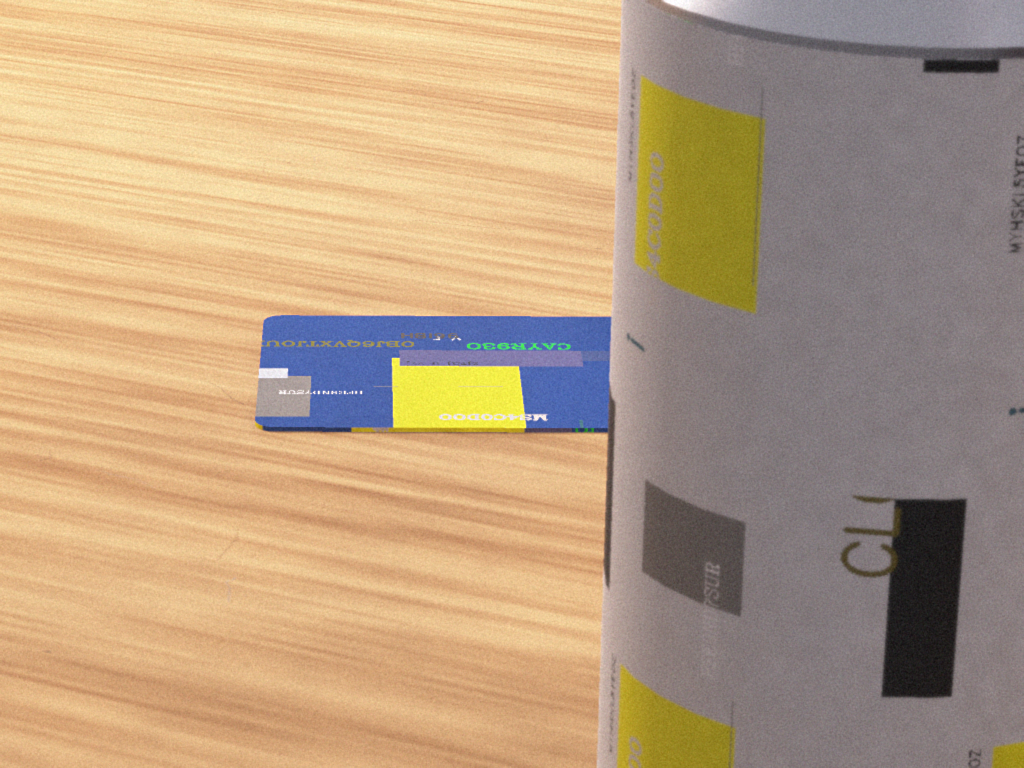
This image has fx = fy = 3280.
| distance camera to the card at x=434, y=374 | 56.4 cm |
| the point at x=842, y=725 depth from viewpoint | 30.0 cm |
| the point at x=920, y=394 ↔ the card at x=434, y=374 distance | 28.0 cm |
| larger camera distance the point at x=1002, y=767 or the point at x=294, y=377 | The point at x=294, y=377 |
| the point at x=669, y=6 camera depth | 28.9 cm |
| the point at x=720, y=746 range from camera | 30.6 cm |
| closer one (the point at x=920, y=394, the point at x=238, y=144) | The point at x=920, y=394 |
